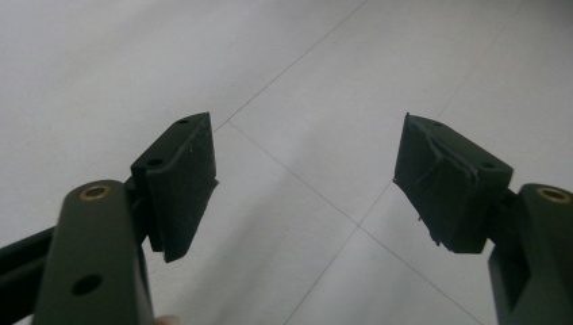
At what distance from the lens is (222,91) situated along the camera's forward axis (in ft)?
0.586

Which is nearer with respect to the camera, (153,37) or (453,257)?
(453,257)

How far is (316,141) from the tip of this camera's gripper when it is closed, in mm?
60

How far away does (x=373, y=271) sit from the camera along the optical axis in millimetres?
137

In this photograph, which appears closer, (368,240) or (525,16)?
(368,240)

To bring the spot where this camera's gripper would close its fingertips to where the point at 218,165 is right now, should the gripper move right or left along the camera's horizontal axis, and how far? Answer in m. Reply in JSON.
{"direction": "left", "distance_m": 0.041}

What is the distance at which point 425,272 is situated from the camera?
138mm

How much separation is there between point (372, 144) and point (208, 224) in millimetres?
98

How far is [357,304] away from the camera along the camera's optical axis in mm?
131

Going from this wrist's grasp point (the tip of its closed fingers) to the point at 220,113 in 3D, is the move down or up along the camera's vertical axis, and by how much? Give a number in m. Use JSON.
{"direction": "up", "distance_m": 0.024}

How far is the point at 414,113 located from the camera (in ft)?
0.580

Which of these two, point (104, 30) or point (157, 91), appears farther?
point (104, 30)

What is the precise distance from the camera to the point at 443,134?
0.089 metres

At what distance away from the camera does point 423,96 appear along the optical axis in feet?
0.599

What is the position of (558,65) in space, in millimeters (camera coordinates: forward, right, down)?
(199, 186, -66)

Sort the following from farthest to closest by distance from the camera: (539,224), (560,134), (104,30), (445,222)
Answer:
(104,30) → (560,134) → (445,222) → (539,224)

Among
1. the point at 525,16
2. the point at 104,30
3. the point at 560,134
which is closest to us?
the point at 560,134

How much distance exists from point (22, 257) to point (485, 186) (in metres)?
0.109

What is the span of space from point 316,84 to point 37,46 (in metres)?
0.182

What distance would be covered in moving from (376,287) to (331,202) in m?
0.044

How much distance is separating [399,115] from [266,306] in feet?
0.419

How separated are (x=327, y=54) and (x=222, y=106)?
7.8 centimetres

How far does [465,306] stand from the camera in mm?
132

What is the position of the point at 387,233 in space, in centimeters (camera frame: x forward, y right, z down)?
(14.5, 5.0, 3.5)

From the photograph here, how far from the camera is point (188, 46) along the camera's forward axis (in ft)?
0.635

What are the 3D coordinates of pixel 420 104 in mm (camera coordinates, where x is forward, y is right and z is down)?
(180, 83, -36)

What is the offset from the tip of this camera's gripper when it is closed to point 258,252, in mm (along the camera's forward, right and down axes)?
(31, -18, 47)
